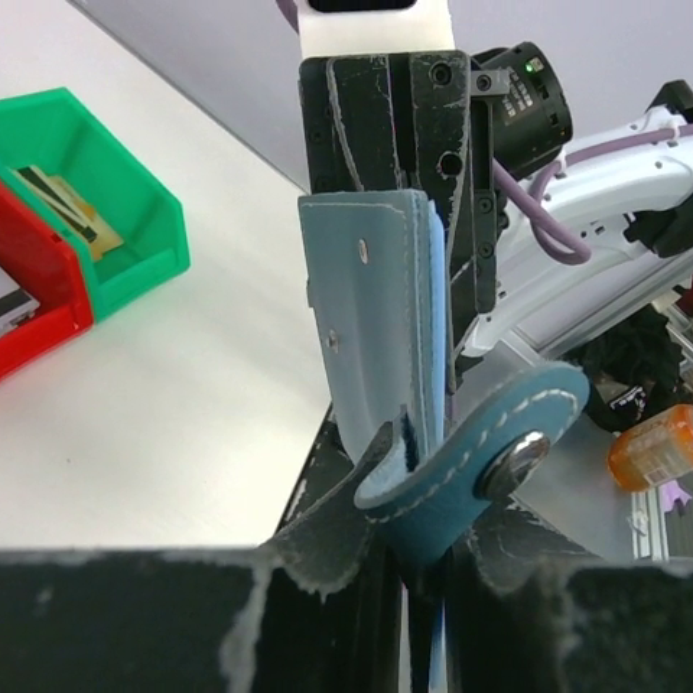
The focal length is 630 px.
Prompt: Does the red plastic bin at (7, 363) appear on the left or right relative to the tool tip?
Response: Left

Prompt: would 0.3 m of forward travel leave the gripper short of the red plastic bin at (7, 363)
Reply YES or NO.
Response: NO

